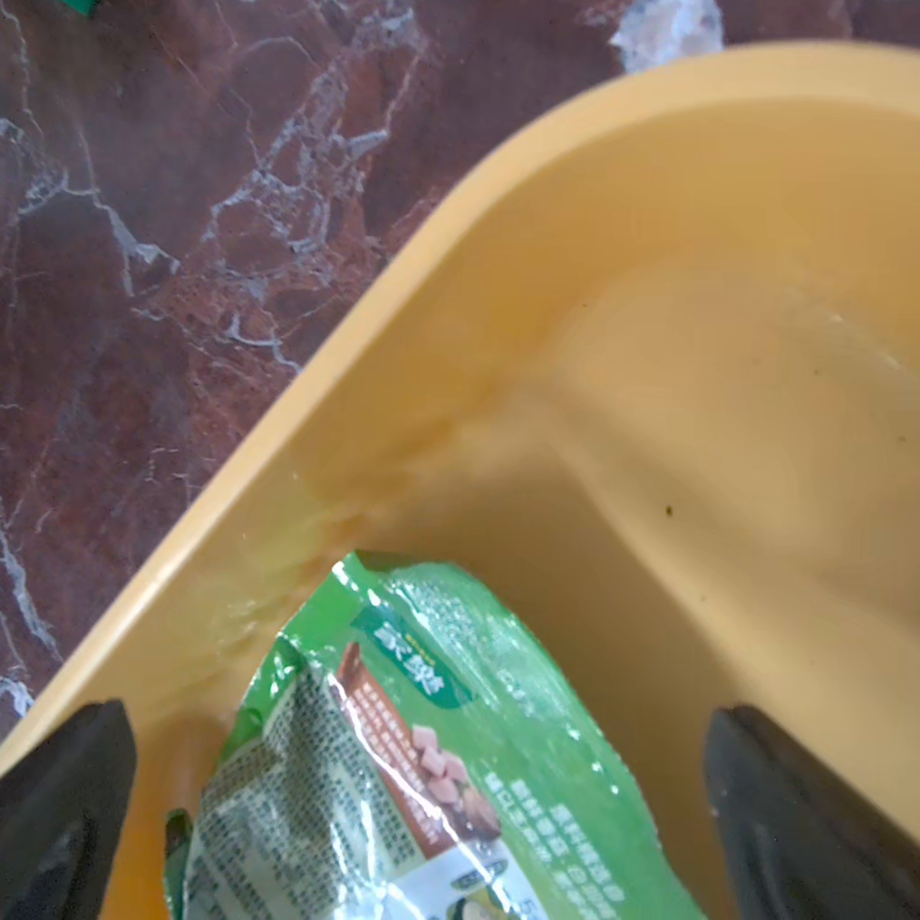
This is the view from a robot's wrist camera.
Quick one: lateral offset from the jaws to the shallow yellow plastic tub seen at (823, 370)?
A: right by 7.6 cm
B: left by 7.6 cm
A
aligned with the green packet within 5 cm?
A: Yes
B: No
A
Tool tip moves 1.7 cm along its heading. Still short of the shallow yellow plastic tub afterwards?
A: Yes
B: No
A
